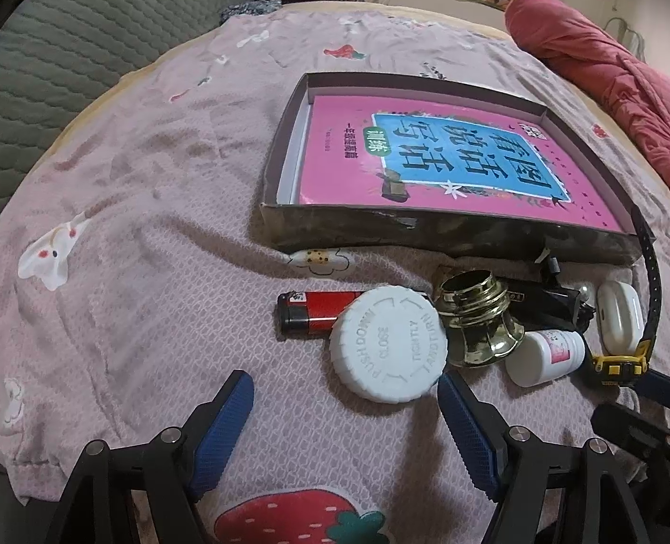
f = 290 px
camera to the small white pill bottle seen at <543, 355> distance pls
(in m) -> Close to 0.103 m.
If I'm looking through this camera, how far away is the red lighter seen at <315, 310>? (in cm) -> 13.2 cm.
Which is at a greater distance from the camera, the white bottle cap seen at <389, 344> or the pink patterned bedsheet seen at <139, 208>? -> The pink patterned bedsheet is further.
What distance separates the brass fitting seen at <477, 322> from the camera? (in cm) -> That's 11.3 cm.
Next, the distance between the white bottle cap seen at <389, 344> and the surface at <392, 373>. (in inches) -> Around 0.5 in.
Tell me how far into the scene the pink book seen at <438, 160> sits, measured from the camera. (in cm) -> 20.7 cm, roughly.
